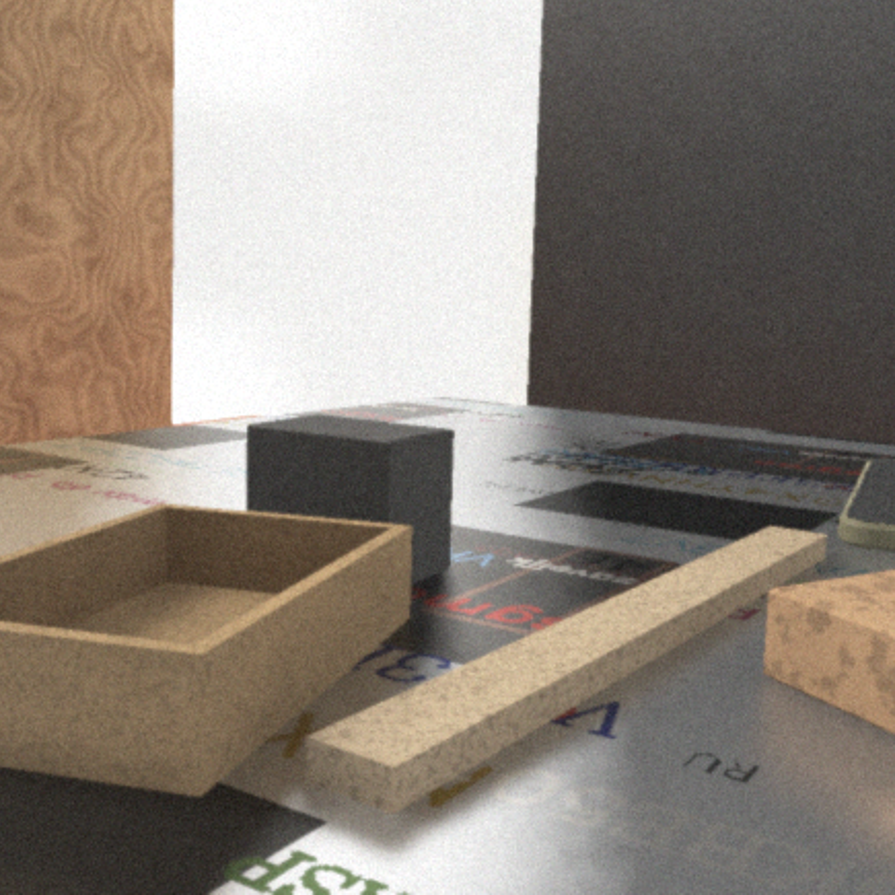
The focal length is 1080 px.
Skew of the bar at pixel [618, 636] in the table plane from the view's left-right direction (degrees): 53°
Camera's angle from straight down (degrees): 81°
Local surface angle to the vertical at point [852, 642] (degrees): 0°
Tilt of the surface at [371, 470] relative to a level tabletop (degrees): 90°
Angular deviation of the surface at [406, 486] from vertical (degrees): 0°
